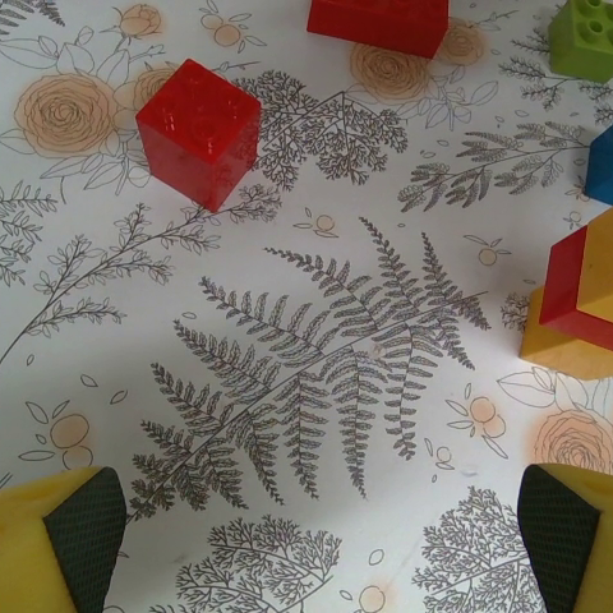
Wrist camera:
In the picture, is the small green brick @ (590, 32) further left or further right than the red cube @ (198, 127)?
right
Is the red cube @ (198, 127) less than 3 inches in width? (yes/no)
Yes
